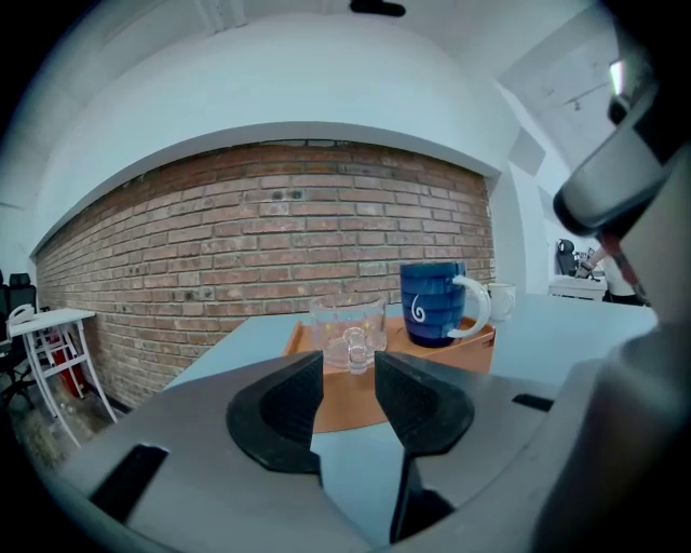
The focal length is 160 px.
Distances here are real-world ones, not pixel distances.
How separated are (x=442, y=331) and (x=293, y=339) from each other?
0.523 feet

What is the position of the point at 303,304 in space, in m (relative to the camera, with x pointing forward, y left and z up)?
(0.566, 0.162, -0.102)

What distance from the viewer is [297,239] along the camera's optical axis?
55.5cm

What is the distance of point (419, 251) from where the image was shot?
651 millimetres

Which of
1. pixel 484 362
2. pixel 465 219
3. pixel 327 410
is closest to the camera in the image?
pixel 327 410

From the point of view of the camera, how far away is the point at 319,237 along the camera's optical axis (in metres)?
0.57

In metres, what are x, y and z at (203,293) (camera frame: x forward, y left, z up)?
(0.489, 0.544, -0.066)

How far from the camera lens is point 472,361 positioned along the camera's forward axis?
0.15m

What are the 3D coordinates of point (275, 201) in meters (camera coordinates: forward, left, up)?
(0.534, 0.266, 0.270)

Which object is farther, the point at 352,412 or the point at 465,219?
the point at 465,219

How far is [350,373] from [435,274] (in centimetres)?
11.7

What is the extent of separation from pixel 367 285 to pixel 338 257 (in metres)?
0.15

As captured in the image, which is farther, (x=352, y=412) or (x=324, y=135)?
(x=324, y=135)

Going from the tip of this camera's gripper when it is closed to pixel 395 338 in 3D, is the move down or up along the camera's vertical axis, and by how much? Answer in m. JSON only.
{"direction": "down", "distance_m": 0.024}

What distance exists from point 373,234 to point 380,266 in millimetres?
124

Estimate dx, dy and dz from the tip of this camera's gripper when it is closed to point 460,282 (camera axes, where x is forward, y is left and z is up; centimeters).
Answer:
(2.4, -9.5, 4.7)

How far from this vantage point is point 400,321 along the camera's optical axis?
0.24 meters

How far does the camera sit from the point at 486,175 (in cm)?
67.6

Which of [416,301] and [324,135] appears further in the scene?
[324,135]

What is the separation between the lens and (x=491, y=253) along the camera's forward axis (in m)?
0.75

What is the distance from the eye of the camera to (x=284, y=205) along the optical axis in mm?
541

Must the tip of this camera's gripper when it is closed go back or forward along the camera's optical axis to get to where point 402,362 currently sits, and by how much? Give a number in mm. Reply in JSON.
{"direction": "back", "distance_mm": 32}

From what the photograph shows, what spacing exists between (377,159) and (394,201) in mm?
202

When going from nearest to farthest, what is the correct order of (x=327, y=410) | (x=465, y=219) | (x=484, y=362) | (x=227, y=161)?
(x=327, y=410) < (x=484, y=362) < (x=227, y=161) < (x=465, y=219)

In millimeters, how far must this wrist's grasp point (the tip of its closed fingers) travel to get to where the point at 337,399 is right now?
62

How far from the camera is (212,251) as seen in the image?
0.49 meters

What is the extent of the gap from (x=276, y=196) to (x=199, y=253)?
0.37m
